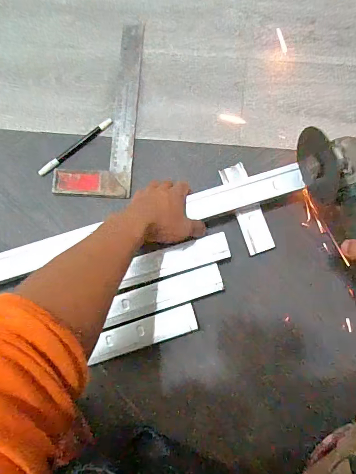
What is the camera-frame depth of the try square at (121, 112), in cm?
58.1
